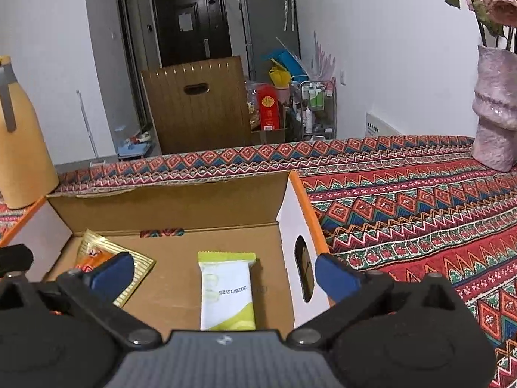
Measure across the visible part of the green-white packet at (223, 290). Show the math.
True size ≈ 4.3 cm
Edge pixels: (201, 290), (252, 291)
Size in the image = √((252 - 201)² + (291 - 290)²) = 51 px
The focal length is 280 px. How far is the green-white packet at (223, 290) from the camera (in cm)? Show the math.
Distance = focal length · true size / size in the image = 280 · 4.3 / 51 = 23.6 cm
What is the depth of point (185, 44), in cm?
418.6
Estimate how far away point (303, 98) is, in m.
1.79
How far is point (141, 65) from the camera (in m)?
3.55
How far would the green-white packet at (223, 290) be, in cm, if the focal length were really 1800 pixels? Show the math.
Distance = focal length · true size / size in the image = 1800 · 4.3 / 51 = 151.8 cm
